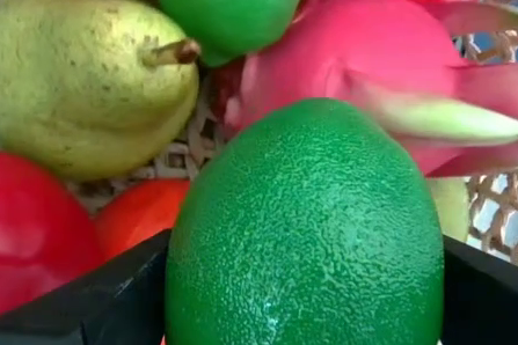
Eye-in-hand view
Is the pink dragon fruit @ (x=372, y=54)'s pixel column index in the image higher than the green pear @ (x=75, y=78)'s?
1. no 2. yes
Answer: 2
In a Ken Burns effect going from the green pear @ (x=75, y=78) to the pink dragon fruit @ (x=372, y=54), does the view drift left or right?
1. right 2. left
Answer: 1
